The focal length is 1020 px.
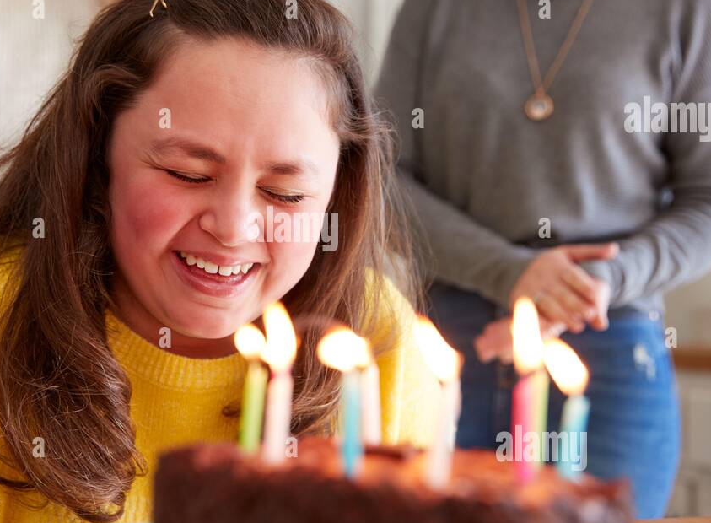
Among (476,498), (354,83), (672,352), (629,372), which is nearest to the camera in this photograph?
(476,498)

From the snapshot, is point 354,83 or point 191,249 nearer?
point 191,249

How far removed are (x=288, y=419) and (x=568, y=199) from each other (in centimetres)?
56

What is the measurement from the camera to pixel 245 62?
87 cm

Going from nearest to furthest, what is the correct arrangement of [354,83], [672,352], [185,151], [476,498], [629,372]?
[476,498] < [185,151] < [354,83] < [629,372] < [672,352]

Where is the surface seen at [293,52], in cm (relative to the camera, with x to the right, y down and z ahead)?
(-6, -19, 92)

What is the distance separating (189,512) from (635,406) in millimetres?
873

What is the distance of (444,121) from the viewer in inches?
54.1

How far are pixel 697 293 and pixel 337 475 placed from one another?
2.89 meters

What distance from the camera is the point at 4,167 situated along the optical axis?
1142 mm

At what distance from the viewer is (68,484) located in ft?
2.52

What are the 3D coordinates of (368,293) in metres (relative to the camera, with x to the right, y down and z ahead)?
(0.01, 0.03, 1.06)

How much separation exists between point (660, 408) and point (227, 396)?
59 centimetres

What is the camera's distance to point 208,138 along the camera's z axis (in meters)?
0.79

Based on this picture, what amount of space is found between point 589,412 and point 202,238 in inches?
24.6

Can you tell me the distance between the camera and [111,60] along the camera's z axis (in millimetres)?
946

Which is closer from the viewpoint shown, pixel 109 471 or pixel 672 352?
pixel 109 471

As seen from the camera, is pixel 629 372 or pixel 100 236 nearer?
pixel 100 236

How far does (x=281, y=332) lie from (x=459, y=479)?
16cm

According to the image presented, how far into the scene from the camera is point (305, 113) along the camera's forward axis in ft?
2.86

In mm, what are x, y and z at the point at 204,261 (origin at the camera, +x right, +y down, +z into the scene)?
(-124, 0, 833)

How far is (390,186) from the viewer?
3.97 ft

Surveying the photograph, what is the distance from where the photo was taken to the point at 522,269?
119cm
